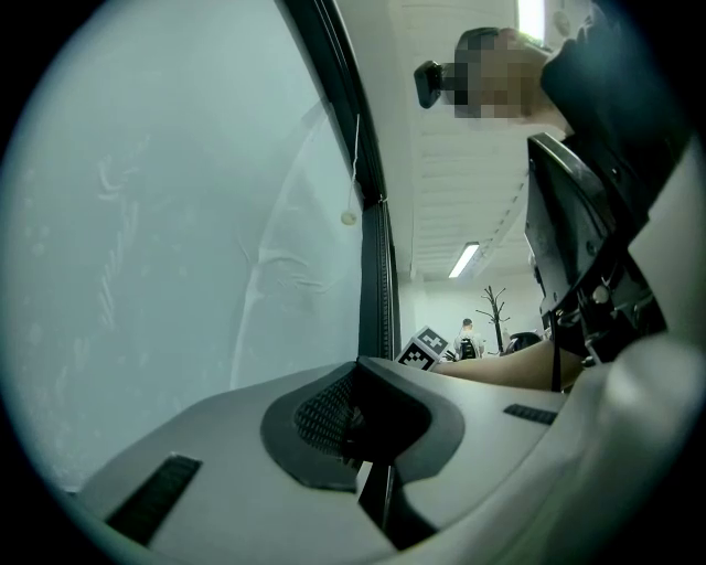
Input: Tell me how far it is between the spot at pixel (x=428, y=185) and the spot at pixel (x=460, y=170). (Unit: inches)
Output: roughly 14.7 inches
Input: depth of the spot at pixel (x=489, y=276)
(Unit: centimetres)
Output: roughly 266.6 centimetres
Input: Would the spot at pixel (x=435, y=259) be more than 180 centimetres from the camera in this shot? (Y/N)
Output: Y
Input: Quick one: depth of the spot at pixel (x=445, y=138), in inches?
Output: roughly 42.9 inches
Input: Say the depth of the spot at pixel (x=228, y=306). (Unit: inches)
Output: roughly 4.3 inches
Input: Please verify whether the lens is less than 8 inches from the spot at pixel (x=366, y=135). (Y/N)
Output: N
